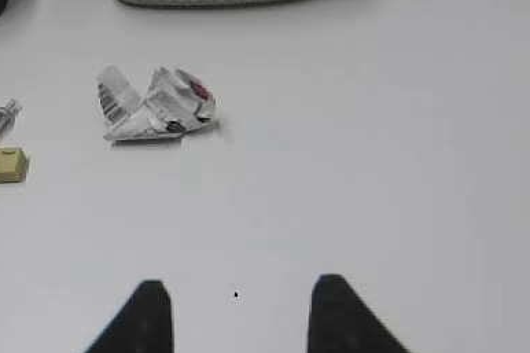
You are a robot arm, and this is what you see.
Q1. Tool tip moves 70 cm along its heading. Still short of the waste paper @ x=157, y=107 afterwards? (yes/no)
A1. no

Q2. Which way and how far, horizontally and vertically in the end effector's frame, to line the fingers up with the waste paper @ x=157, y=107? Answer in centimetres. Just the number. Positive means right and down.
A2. (-5, 6)

